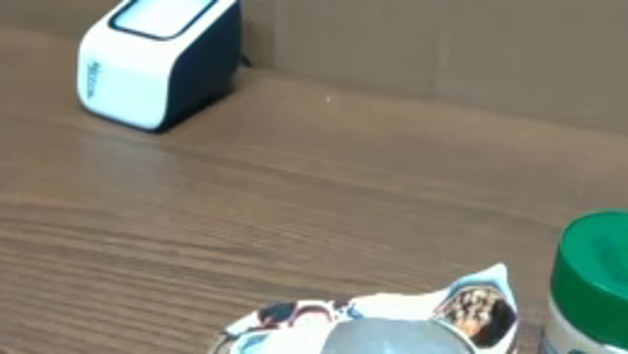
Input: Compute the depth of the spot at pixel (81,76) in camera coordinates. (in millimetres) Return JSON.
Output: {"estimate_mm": 601}
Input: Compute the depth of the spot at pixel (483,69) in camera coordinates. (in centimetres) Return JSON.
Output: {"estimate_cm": 62.4}
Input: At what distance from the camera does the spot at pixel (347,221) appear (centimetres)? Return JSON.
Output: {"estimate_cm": 48.4}
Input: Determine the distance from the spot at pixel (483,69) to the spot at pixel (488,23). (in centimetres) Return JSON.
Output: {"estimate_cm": 3.8}
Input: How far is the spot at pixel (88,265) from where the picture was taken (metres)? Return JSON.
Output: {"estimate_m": 0.440}
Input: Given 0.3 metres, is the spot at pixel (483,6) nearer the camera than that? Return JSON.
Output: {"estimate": false}
